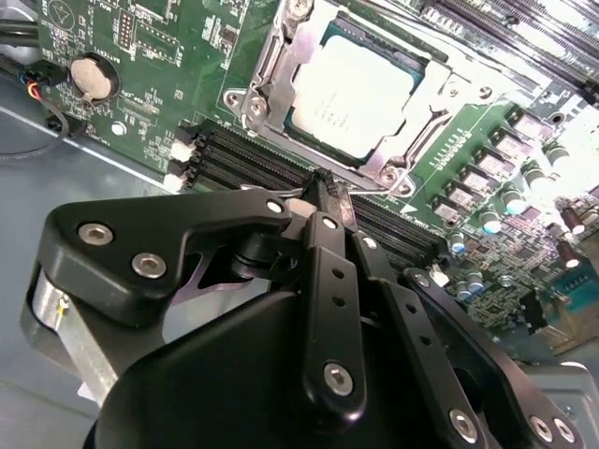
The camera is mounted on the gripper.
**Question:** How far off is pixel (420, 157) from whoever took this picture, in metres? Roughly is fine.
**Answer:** 0.17m

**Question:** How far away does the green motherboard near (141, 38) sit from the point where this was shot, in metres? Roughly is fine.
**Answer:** 0.17m

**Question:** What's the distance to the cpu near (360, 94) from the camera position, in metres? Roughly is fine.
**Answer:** 0.16m

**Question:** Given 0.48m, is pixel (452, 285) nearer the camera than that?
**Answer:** Yes

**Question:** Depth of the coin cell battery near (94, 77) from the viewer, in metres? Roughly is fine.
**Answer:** 0.18m

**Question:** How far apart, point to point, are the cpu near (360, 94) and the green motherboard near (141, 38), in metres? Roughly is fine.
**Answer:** 0.10m

